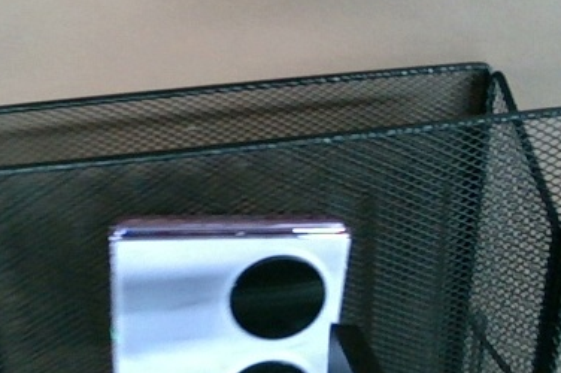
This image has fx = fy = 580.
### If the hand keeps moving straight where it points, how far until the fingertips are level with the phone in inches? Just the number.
0.7

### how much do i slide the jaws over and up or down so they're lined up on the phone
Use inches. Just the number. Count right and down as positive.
(0.7, -0.1)

